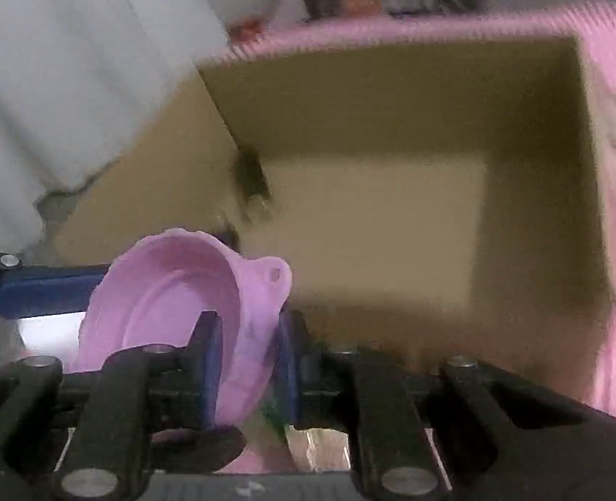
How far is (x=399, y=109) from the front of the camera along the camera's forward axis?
15.76 inches

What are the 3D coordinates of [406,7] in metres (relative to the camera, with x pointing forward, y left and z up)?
(1.153, -0.235, 0.546)

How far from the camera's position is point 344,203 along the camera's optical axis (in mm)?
428

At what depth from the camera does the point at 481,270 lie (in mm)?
348

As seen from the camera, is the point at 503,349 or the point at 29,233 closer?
the point at 503,349

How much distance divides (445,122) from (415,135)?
2.7 cm

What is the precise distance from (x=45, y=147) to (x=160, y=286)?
131.7 centimetres

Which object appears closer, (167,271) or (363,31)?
(167,271)

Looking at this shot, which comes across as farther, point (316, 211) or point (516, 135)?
point (316, 211)

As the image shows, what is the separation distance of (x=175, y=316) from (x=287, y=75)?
0.292 metres

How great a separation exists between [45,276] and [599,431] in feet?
0.525

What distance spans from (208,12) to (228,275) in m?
1.462

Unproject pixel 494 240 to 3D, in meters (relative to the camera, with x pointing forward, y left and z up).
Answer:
(0.361, -0.128, 0.005)

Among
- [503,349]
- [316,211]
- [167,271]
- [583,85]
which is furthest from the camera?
[316,211]

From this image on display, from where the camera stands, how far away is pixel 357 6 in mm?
1172

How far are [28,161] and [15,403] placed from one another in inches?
55.87

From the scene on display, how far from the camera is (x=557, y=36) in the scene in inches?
12.23

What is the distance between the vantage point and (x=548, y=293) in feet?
1.051

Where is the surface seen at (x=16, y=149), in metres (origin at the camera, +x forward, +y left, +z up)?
(1.230, 0.734, 0.244)

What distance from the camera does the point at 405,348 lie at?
0.250 meters

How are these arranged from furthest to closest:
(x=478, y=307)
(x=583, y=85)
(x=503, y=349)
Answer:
(x=478, y=307) → (x=583, y=85) → (x=503, y=349)

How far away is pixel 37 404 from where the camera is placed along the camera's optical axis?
0.073 m

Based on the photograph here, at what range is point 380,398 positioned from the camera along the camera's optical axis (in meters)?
0.083
